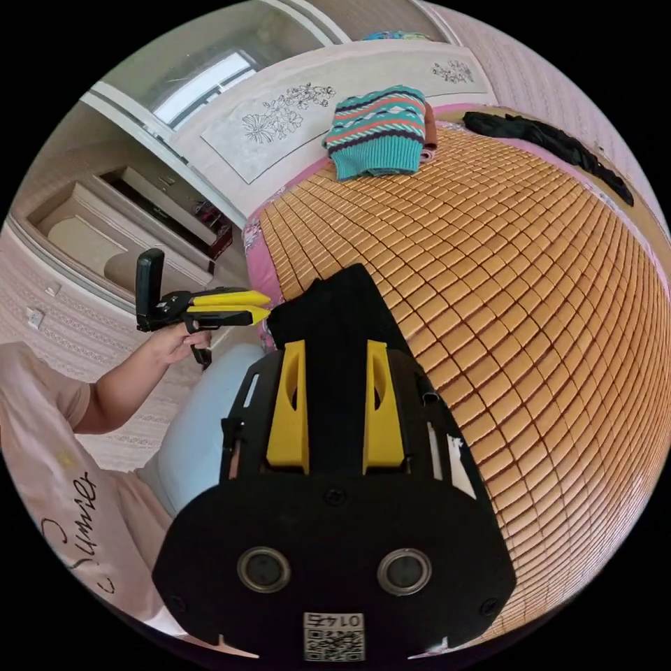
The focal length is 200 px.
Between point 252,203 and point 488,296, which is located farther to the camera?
point 252,203

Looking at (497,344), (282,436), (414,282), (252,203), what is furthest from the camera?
(252,203)

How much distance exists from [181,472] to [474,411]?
15.39 inches

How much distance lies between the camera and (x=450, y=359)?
0.177 meters

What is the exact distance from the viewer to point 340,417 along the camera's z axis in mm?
206

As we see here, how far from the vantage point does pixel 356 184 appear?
388 mm

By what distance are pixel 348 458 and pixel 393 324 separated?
155mm

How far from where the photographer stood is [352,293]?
25.6cm

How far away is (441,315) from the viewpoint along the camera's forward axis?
198mm

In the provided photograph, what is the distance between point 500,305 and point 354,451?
0.225m

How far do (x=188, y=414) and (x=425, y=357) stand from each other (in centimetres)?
36.2

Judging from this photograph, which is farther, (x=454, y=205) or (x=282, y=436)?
(x=454, y=205)

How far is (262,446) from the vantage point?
0.198 ft

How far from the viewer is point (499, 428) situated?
0.132m

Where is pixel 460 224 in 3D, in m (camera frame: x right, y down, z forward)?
(0.183, -0.173, 0.224)

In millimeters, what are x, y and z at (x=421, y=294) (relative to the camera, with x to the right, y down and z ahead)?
(100, -57, 217)

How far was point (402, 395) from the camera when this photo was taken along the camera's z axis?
0.261 feet

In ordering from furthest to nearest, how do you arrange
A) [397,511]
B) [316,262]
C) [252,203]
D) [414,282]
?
[252,203]
[316,262]
[414,282]
[397,511]

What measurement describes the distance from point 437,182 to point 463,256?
21.7 cm

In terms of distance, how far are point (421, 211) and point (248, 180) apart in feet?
2.040

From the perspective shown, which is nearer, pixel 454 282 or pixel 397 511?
pixel 397 511

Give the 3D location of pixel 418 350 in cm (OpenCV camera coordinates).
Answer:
(8.6, 0.9, 19.6)

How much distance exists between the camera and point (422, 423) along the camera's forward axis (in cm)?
6.8
